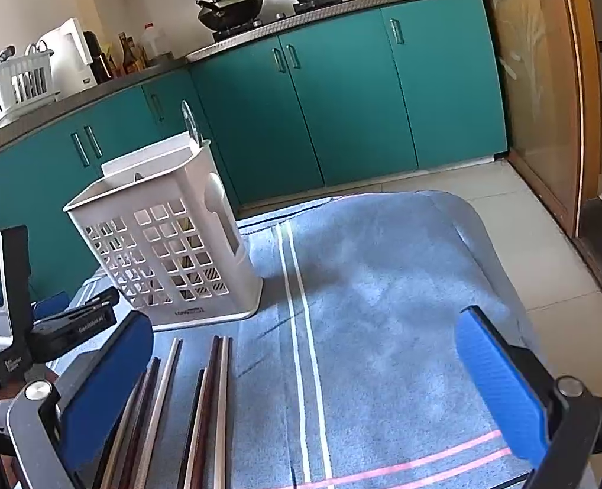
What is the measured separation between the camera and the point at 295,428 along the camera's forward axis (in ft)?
0.74

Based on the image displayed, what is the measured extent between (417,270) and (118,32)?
194.5 cm

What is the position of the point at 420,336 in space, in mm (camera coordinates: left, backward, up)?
(-87, -254, -70)

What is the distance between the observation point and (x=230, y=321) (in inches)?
13.28

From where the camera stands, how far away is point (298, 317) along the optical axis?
0.32 meters

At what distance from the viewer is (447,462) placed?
0.559ft

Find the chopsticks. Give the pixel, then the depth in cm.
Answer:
[191,427], 24.2 cm

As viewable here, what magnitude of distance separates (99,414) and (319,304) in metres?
0.25

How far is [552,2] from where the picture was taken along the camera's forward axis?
0.61m

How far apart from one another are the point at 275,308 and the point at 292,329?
0.110ft

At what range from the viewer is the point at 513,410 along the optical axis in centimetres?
7.1

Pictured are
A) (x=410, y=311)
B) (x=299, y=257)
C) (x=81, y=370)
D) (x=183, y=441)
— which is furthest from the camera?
(x=299, y=257)

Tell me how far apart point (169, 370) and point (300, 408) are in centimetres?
13.3

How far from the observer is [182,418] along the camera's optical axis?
255 mm

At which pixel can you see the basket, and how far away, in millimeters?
(170, 251), 298 millimeters

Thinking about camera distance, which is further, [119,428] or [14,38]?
[14,38]

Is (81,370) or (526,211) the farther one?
(526,211)

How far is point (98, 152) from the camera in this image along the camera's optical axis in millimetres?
881

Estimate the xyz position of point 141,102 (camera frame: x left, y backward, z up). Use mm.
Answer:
(542, -1077, 467)
